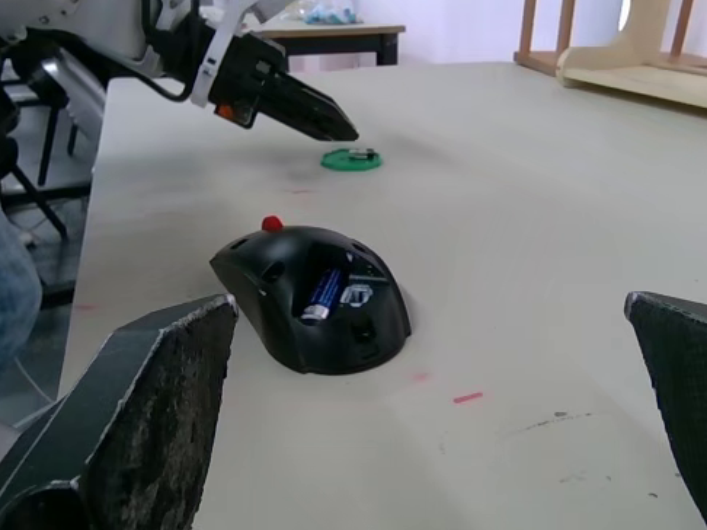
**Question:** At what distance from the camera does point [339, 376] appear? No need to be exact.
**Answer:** 21 centimetres

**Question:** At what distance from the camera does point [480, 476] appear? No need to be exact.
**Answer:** 16 centimetres

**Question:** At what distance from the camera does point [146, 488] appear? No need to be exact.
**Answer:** 7 centimetres

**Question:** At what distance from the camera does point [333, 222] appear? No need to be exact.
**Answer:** 34 centimetres

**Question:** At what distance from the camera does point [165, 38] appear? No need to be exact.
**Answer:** 38 centimetres

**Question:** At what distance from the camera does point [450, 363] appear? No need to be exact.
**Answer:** 22 centimetres

